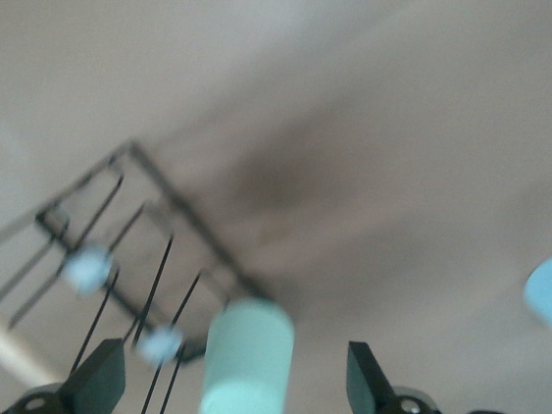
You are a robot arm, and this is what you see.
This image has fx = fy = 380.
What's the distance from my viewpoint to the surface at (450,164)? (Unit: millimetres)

Around 341 mm.

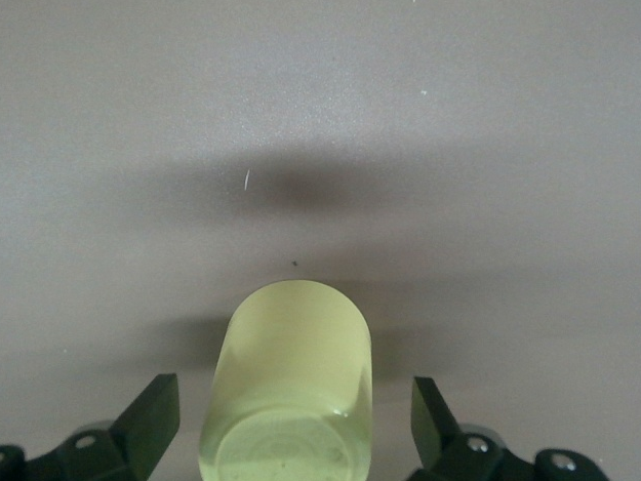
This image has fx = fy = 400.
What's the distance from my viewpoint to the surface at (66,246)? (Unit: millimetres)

Around 195 mm.

